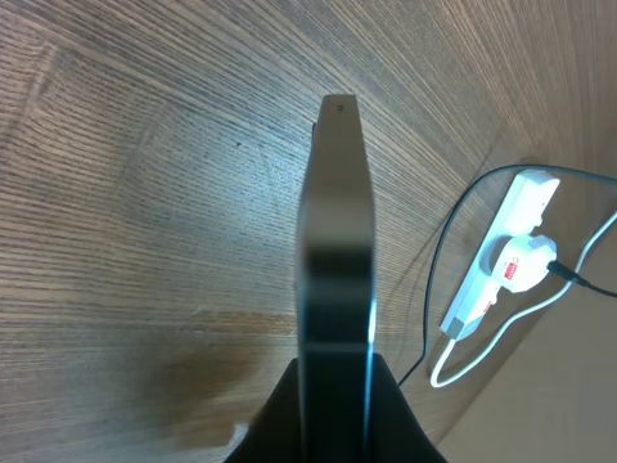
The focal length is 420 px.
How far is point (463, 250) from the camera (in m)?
0.41
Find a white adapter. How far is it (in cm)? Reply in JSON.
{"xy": [507, 245], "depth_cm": 39.9}
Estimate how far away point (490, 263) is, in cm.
41.7
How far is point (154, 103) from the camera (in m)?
0.15
